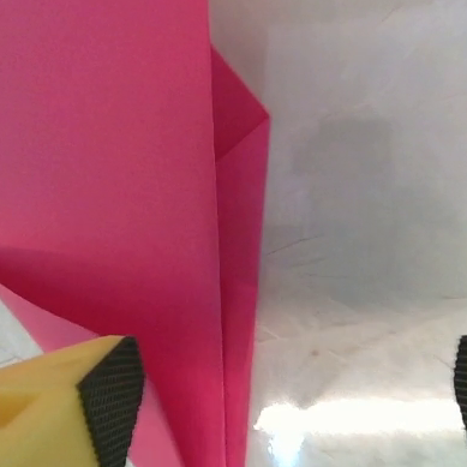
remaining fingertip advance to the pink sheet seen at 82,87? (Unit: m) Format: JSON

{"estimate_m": 0.065}

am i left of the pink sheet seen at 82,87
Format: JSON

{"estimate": false}

